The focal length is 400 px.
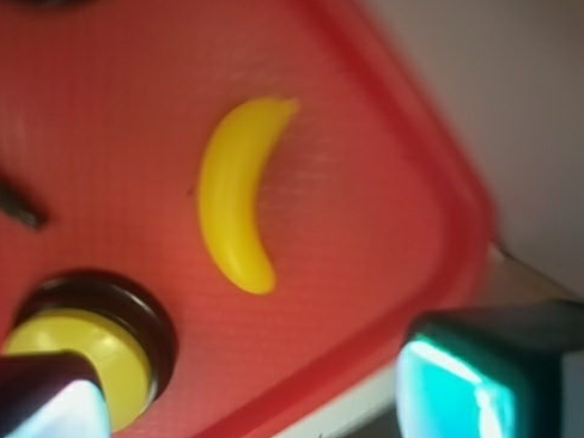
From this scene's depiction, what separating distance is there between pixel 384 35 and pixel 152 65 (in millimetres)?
99

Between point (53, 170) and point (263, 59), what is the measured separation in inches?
4.22

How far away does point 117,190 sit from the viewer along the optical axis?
17.6 centimetres

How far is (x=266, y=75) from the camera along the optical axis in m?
0.171

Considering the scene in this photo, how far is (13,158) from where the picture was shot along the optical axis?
0.546 ft

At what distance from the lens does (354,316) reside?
0.671 ft

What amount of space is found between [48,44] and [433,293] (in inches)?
8.34

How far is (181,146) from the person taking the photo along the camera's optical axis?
175 mm

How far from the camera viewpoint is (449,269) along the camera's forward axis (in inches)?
7.83

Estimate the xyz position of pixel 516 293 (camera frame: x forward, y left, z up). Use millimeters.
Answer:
(195, -109, -36)

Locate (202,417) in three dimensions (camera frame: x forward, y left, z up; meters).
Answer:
(0.213, 0.049, -0.112)

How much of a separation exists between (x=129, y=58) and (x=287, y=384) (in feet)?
0.585

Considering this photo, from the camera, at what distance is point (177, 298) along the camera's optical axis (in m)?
0.192

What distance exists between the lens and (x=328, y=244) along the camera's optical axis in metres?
0.194

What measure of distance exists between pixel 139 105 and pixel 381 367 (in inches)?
6.77

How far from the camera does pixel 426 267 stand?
0.201 meters

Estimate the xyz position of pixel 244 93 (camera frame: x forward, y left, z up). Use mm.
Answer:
(172, 20, 54)

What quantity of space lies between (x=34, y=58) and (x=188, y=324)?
142 mm
